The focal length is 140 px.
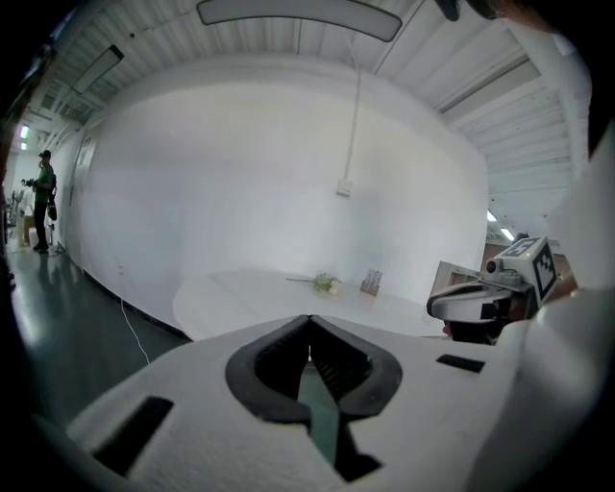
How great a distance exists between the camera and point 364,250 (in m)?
0.912

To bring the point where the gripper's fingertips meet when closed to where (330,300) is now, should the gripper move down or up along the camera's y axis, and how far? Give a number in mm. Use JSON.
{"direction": "down", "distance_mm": 196}

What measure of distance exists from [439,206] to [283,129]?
1.344m

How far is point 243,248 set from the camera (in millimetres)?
840

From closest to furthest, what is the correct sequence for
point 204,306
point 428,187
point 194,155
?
point 204,306 < point 194,155 < point 428,187

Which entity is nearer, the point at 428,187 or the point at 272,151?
the point at 272,151

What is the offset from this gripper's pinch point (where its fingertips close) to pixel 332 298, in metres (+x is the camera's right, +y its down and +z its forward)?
(0.112, 0.196, 0.540)

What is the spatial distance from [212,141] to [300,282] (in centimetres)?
108.4

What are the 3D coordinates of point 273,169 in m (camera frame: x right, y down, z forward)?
(-0.206, -0.461, 0.812)

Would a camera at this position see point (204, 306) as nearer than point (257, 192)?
Yes

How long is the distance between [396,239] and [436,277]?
1.961 feet

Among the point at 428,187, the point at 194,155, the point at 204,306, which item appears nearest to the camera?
the point at 204,306

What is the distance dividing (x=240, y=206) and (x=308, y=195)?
0.418 metres

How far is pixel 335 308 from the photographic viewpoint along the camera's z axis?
550 mm

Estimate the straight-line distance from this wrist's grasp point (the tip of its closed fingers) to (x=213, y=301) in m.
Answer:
0.471

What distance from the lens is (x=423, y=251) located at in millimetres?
964

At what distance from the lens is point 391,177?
0.885 meters

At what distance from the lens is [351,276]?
91.9cm

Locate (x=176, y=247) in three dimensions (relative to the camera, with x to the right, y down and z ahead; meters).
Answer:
(-0.898, 0.016, 0.796)

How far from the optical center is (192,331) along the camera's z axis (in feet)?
0.871

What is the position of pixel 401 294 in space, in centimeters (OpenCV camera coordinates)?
(72.6, 38.3, 97.6)

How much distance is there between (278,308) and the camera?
477mm

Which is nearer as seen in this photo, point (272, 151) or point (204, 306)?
point (204, 306)

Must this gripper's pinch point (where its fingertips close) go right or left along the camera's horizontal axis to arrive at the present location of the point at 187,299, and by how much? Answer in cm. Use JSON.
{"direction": "left", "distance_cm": 39.8}

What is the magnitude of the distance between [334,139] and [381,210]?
566mm

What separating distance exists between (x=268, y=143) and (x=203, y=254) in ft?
2.697

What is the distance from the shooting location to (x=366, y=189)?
87.6 cm
